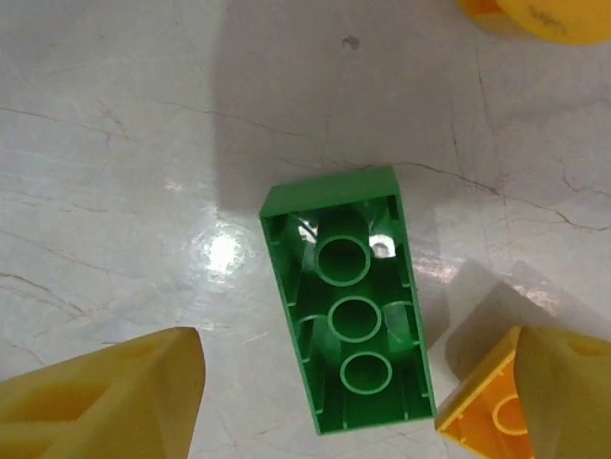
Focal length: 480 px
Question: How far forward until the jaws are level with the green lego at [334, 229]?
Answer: 0.027 metres

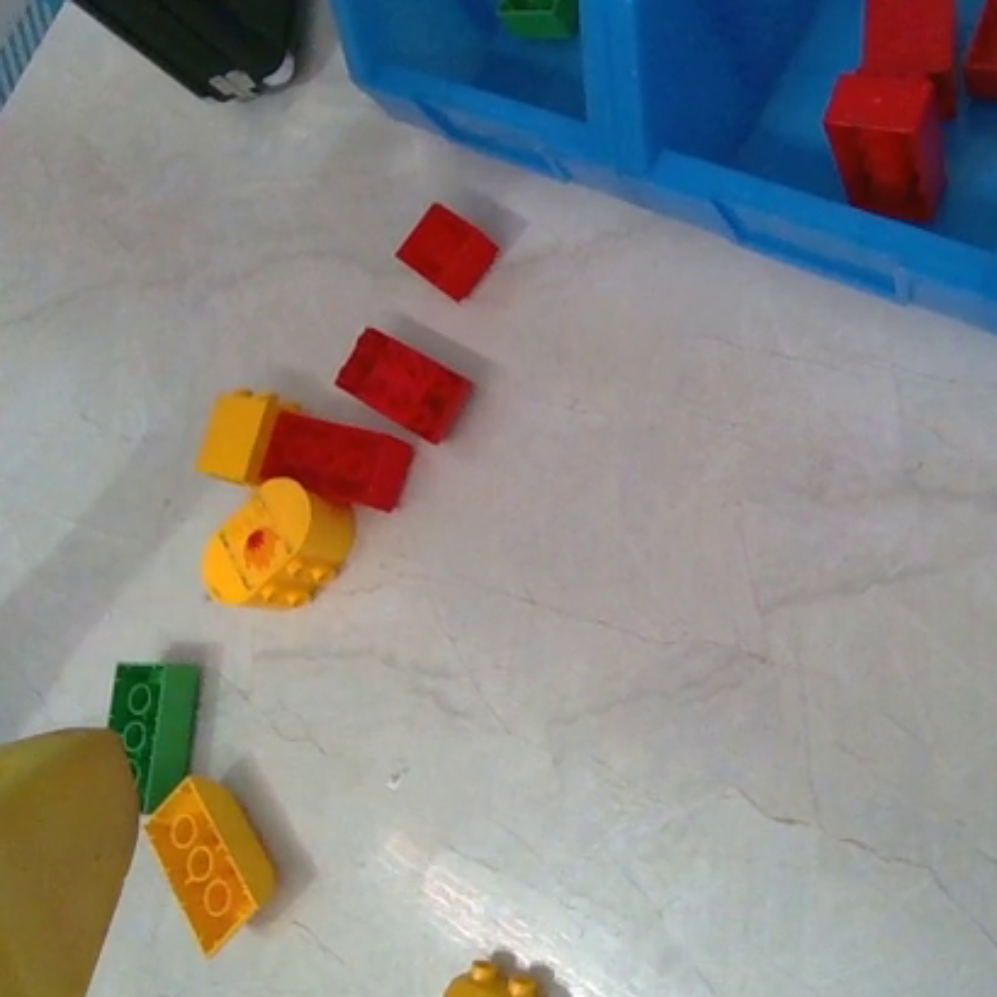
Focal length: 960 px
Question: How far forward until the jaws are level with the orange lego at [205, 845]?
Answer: 0.203 metres

